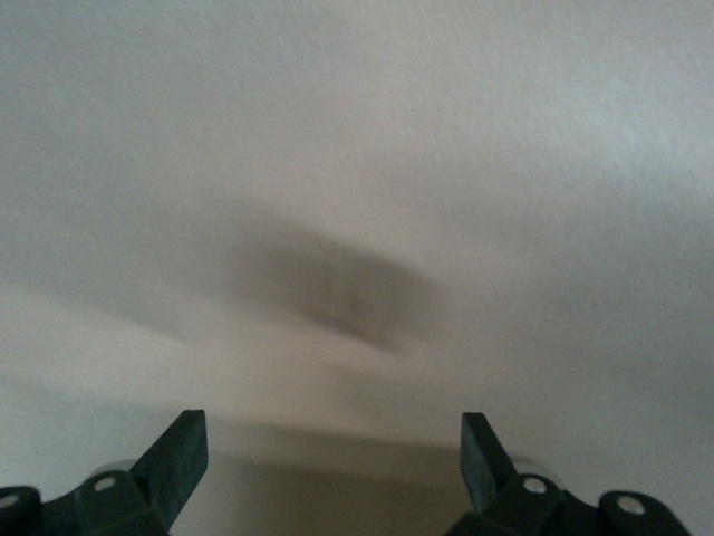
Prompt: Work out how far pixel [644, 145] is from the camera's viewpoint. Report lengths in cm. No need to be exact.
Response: That's 16 centimeters.

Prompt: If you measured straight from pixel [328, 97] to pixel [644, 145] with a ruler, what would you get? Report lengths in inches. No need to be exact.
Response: Looks like 5 inches.

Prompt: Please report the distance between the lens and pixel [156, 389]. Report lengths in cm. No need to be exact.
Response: Its depth is about 22 centimeters.

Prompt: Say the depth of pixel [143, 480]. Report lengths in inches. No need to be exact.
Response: Depth: 4 inches.

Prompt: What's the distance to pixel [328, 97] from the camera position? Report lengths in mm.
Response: Somewhere near 158 millimeters.

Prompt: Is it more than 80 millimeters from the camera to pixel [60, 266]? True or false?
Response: True

